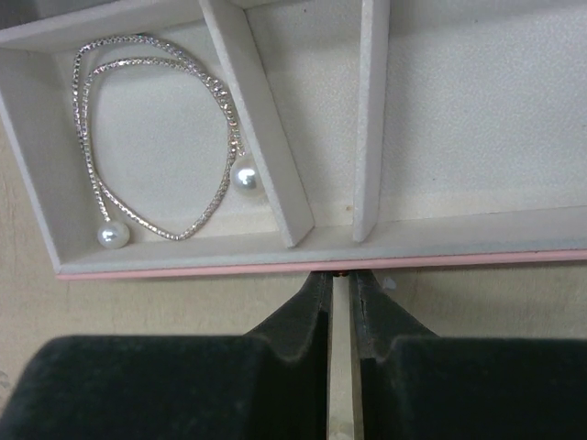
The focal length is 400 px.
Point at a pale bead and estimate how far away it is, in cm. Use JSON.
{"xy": [113, 233], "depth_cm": 16.2}
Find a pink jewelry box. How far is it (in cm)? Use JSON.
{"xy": [477, 132], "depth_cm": 12.7}
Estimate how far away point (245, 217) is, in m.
0.153
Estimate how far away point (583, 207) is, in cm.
12.4
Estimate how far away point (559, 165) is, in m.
0.124
